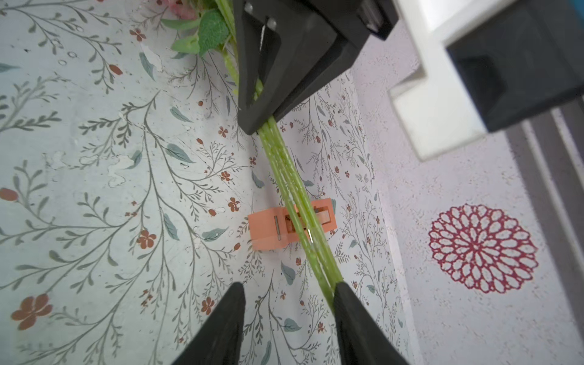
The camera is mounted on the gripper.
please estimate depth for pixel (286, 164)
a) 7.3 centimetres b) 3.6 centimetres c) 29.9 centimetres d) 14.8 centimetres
d
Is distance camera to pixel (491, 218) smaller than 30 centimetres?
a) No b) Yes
a
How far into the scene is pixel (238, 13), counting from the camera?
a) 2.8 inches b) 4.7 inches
b
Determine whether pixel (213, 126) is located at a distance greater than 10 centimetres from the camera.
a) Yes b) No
a
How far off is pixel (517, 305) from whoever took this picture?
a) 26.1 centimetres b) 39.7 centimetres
b
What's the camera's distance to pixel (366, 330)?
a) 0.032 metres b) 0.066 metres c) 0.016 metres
b
